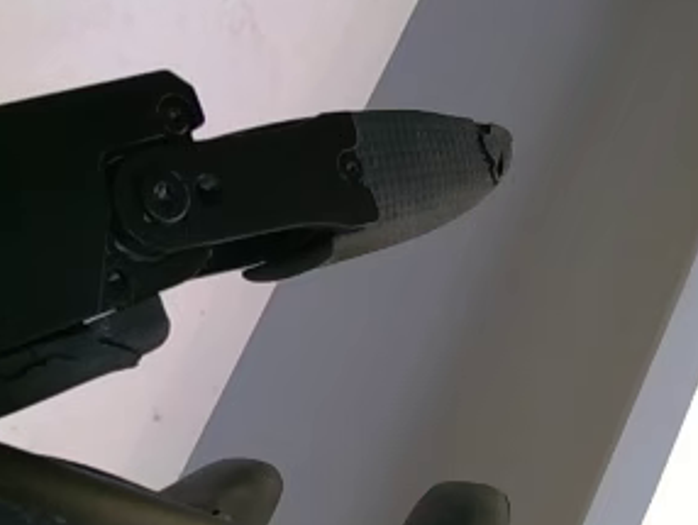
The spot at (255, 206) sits 94 mm from the camera.
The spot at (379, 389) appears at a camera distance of 691 mm.
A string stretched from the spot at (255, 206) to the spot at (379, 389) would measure 606 mm.
